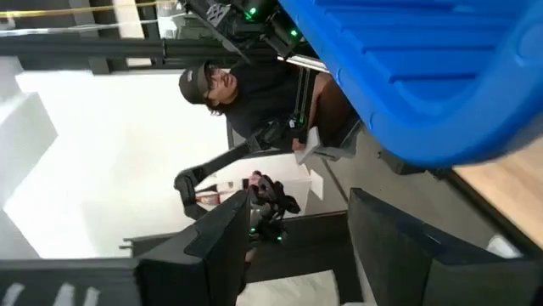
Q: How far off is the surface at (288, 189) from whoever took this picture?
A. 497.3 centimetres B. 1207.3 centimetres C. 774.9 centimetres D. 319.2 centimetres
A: D. 319.2 centimetres
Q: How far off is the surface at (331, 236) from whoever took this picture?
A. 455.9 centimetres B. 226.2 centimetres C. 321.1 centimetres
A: B. 226.2 centimetres
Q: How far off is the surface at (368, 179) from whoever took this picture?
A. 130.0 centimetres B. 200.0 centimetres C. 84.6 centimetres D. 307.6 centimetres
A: B. 200.0 centimetres
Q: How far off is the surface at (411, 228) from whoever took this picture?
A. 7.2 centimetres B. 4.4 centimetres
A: A. 7.2 centimetres
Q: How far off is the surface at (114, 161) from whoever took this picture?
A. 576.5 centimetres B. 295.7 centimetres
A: B. 295.7 centimetres
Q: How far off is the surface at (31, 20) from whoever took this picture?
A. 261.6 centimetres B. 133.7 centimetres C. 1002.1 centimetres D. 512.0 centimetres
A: A. 261.6 centimetres
